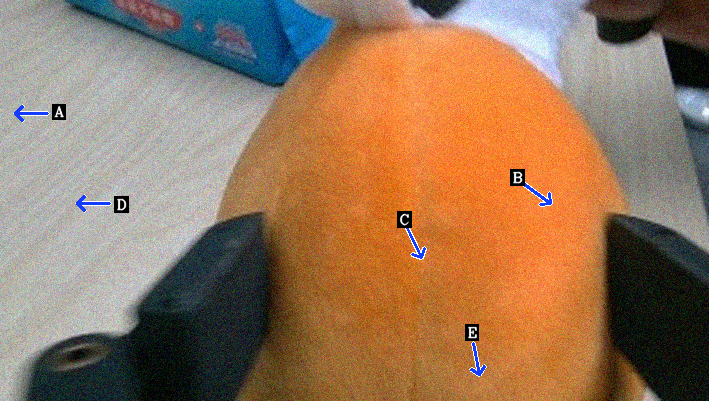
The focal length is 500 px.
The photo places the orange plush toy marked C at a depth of 7.7 cm.
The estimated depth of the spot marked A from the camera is 28.1 cm.
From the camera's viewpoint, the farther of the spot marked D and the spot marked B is the spot marked D.
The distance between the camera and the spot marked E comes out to 7.1 cm.
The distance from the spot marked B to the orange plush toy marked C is 2.5 cm.
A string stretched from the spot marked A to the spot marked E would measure 29.8 cm.
